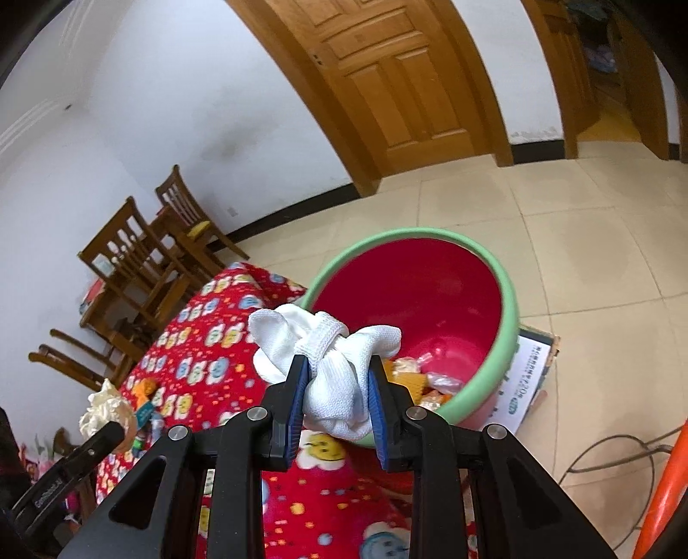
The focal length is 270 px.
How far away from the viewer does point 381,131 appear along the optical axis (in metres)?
1.42

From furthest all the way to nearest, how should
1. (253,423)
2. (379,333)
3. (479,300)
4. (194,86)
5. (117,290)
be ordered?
(194,86) > (117,290) > (479,300) > (379,333) > (253,423)

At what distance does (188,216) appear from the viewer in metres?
1.71

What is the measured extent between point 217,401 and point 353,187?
5.264 ft

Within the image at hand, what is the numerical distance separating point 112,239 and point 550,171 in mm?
2179

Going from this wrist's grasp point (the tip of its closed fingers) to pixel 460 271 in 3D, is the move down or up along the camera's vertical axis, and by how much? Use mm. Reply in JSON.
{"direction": "up", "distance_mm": 64}

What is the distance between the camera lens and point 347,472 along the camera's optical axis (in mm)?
146

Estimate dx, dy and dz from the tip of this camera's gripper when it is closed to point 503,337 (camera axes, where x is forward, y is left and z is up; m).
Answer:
(0.036, -0.119, 0.005)

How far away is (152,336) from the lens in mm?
1355

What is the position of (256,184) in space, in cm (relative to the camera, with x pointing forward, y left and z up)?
(179.4, 61.0, 81.5)

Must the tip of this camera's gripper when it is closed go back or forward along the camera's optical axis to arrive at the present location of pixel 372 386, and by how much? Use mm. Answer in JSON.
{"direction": "back", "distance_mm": 34}

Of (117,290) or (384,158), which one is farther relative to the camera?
(384,158)

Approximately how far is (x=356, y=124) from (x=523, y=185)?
1.05 meters

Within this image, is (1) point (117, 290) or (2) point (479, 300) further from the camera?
(1) point (117, 290)

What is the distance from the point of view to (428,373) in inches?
16.32

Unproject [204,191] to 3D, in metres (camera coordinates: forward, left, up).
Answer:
(1.954, 1.150, 0.886)

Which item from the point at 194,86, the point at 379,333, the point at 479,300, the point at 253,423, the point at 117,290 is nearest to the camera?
the point at 253,423

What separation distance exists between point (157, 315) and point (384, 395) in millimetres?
1398

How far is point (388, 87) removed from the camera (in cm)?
117.5

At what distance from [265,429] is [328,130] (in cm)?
160.7

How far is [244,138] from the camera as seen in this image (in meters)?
1.48

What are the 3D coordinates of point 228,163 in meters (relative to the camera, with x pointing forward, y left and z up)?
(1.677, 0.810, 0.970)

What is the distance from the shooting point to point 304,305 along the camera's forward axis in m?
0.33

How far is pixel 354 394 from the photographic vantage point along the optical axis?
105mm

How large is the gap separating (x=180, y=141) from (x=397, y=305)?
214.8 cm

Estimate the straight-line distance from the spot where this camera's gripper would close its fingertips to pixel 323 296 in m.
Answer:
0.21
